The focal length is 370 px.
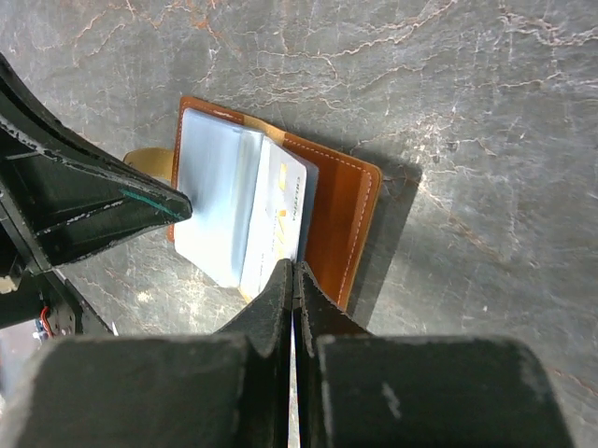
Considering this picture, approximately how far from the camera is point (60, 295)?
0.42 m

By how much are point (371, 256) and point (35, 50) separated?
0.42 meters

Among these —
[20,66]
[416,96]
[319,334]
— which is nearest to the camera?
[319,334]

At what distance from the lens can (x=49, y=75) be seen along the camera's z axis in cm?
36.8

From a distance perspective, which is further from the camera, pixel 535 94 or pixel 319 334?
pixel 535 94

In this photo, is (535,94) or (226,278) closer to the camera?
(535,94)

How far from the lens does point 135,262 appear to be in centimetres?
31.6

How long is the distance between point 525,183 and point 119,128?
291mm

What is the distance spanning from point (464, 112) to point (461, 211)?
38 mm

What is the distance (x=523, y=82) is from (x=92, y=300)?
0.42 metres

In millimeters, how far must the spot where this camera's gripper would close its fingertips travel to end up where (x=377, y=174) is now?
54

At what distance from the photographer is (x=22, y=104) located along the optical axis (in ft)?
0.56

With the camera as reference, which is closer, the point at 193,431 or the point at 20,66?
the point at 193,431

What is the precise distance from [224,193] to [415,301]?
0.384 ft

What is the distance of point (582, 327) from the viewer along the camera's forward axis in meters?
0.13

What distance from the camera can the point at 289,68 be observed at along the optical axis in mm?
185

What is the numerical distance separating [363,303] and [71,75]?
1.115 ft

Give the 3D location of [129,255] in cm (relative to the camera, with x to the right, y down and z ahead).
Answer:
(-14.8, 2.6, 32.1)

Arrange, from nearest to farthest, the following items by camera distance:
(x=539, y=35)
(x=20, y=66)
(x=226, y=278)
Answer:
(x=539, y=35) < (x=226, y=278) < (x=20, y=66)

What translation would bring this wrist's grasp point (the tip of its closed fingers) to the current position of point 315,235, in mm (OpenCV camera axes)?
(11, -13, 28)

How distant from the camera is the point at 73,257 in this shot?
198 millimetres

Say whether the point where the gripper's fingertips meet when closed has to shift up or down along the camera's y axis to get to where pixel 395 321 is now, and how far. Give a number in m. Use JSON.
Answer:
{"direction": "down", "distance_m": 0.027}

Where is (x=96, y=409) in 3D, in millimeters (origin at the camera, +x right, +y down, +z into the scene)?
(-17, 15, 30)

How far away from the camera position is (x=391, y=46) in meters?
0.15

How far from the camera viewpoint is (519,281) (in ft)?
0.45

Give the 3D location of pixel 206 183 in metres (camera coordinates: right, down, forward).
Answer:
(-0.055, -0.025, 0.219)

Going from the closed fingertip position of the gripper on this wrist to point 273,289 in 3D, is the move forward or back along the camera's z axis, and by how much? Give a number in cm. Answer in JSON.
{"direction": "back", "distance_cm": 4.1}
